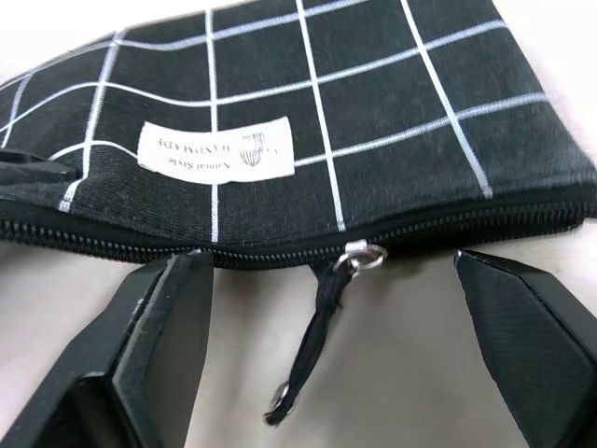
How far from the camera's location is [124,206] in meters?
0.097

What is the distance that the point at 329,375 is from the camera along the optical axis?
0.329ft

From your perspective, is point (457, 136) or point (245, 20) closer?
point (457, 136)

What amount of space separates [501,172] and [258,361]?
0.279ft

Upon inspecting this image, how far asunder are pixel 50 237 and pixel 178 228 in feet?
0.099

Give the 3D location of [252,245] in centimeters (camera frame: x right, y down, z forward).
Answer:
(-1.2, 0.6, 10.4)

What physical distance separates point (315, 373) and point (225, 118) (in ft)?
0.289

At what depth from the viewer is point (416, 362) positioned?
0.315 ft

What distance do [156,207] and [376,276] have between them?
65 mm

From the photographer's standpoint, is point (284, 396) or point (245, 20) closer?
point (284, 396)

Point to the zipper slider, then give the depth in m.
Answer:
(363,257), 0.104 m

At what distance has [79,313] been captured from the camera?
0.404 ft

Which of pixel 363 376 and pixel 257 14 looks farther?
pixel 257 14

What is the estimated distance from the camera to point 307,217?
0.106m

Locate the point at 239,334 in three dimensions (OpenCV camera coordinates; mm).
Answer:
(-16, 33, 110)

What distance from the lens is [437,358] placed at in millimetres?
95

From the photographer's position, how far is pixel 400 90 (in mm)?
119

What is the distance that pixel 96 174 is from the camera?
104 millimetres
